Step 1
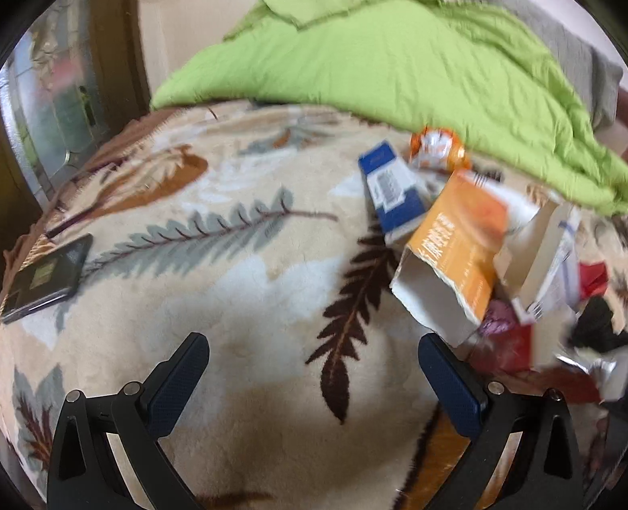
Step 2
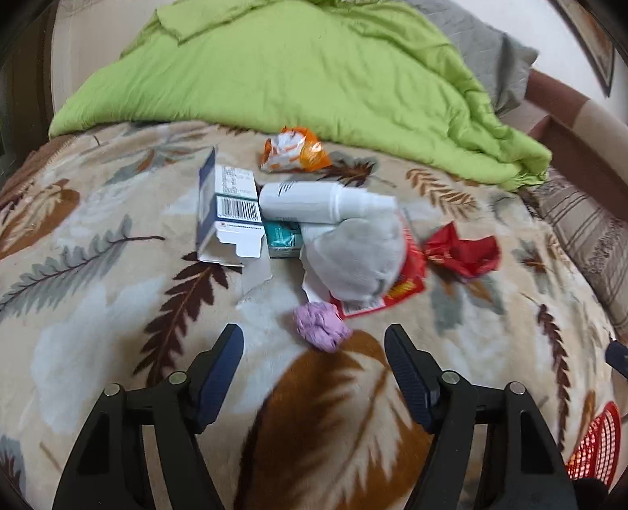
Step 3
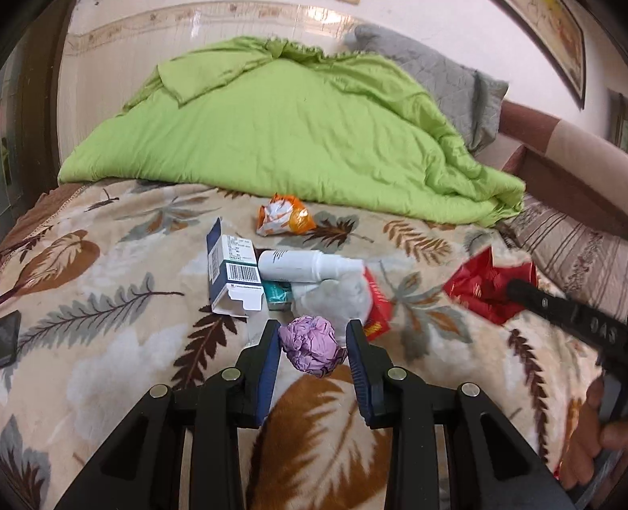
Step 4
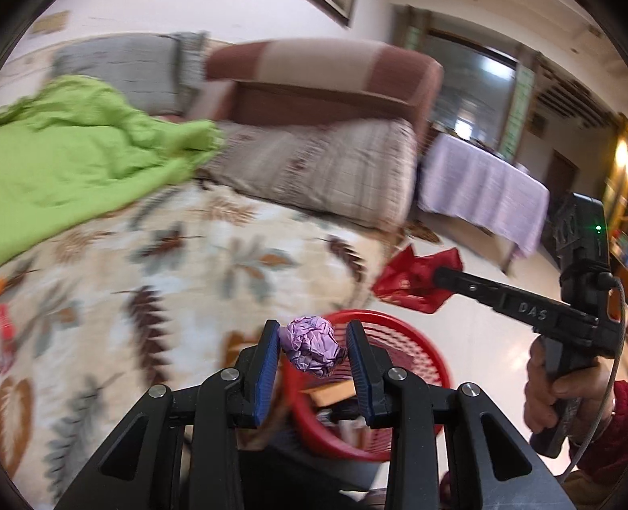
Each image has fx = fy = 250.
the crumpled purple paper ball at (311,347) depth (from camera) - 10 cm
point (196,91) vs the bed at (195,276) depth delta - 41 cm
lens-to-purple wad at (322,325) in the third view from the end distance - 14 cm
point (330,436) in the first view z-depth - 9 cm
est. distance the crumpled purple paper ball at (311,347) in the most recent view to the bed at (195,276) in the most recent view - 29 cm
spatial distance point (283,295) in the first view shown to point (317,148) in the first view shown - 16 cm
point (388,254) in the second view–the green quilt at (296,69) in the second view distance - 42 cm
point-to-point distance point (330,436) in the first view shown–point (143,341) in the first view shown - 12 cm
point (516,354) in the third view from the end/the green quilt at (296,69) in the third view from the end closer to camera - point (516,354) in the third view from the end
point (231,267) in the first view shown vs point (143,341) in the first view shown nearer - point (143,341) in the first view shown
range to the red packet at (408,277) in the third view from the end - 16 cm
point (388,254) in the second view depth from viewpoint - 13 cm
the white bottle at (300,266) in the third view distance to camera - 22 cm
